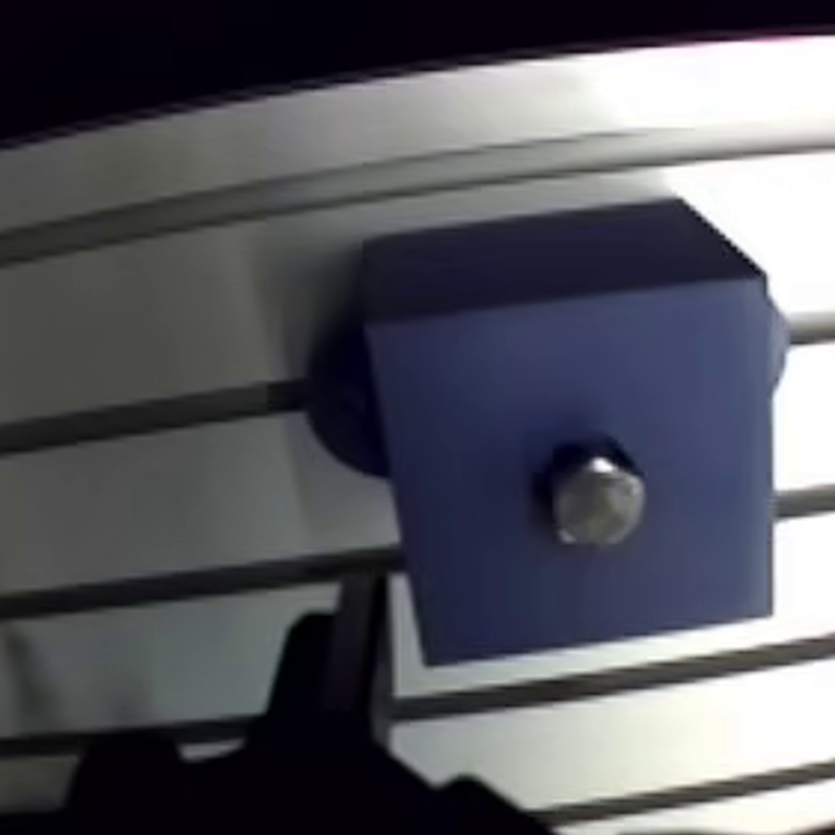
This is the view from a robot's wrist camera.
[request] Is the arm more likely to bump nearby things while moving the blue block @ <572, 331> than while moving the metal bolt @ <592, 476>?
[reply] yes
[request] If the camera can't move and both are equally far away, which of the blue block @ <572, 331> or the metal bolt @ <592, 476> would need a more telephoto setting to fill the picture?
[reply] the metal bolt
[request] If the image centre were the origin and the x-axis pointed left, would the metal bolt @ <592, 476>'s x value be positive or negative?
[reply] negative
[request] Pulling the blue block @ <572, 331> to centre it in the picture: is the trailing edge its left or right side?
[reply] right
